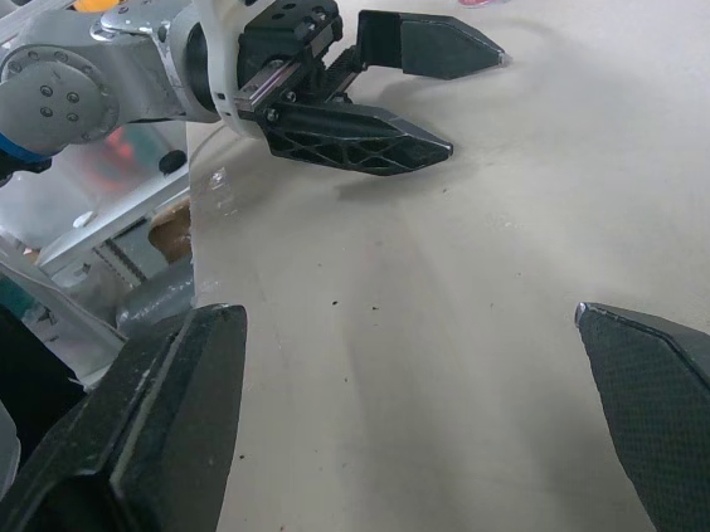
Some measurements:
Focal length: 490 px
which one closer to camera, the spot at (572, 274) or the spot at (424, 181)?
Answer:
Weighing the spot at (572, 274) against the spot at (424, 181) for camera distance, the nearer is the spot at (572, 274).
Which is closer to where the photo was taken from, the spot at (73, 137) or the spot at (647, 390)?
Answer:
Comparing the spot at (73, 137) with the spot at (647, 390), the nearer to the camera is the spot at (647, 390).
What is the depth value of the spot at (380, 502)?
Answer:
Along the camera's viewing axis, the spot at (380, 502) is 10.8 centimeters out.
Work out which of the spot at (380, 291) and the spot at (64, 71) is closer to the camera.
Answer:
Of the spot at (380, 291) and the spot at (64, 71), the camera is closer to the spot at (380, 291).
